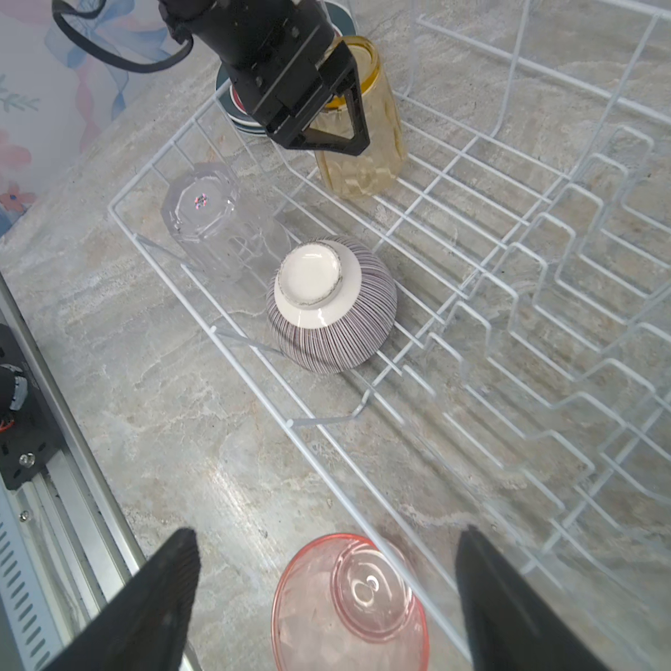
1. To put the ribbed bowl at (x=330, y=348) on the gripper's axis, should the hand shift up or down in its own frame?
Down
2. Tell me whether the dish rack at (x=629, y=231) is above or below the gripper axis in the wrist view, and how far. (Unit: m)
Up: 0.02 meters
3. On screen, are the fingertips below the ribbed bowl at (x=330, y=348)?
Yes
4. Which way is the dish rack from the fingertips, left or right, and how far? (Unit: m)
Right: 0.25 meters
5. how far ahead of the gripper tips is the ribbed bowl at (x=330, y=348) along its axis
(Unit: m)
Approximately 0.19 meters
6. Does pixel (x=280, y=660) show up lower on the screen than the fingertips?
Yes
